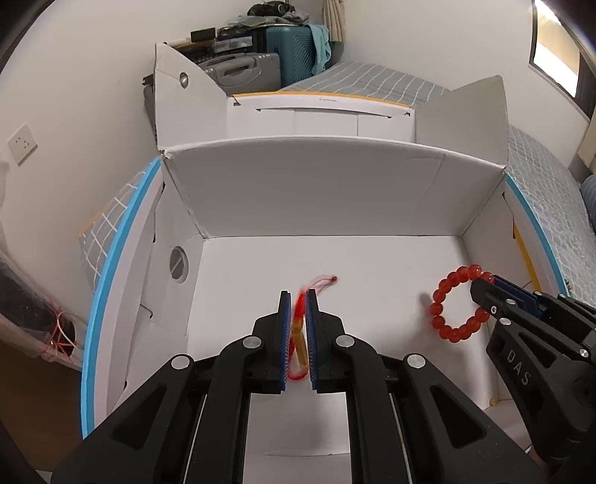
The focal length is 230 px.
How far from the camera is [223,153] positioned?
0.523 ft

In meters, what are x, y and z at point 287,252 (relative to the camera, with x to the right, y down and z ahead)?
(-0.010, 0.008, 0.237)

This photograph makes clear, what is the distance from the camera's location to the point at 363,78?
2.484 feet

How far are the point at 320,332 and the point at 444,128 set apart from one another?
1.151 feet

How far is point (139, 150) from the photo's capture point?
23.99 inches

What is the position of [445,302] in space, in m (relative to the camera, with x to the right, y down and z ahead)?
(0.159, 0.062, 0.202)

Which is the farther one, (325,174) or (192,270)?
(192,270)

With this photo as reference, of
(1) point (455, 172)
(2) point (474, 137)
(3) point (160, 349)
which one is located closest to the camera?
(3) point (160, 349)

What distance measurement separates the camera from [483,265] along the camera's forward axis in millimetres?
202

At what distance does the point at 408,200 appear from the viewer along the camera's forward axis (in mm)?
201

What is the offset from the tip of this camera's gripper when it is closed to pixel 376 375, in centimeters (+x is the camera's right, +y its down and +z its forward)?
(2.4, 0.4, -7.4)

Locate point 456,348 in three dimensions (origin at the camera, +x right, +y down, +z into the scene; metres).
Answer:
(0.162, 0.105, 0.172)

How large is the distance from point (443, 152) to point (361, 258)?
0.135 meters

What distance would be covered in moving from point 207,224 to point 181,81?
159mm

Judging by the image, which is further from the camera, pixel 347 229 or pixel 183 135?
pixel 347 229

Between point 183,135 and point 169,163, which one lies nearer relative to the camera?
point 169,163

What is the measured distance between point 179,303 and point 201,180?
11.0 centimetres

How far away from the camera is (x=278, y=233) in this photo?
243 millimetres

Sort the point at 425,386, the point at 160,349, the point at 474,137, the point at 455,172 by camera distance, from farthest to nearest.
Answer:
the point at 474,137 > the point at 455,172 > the point at 160,349 > the point at 425,386

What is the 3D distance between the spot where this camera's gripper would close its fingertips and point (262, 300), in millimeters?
86

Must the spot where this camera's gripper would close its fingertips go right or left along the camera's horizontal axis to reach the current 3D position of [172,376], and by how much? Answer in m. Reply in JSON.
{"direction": "left", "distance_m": 0.037}

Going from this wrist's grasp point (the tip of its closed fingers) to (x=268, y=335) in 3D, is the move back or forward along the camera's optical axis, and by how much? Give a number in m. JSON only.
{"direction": "back", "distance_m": 0.048}

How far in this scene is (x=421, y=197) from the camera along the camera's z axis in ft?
0.647

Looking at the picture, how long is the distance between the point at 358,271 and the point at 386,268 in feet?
0.106

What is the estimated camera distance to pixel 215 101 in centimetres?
27.1

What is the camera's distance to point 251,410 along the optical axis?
0.151 m

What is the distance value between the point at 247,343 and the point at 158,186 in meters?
0.139
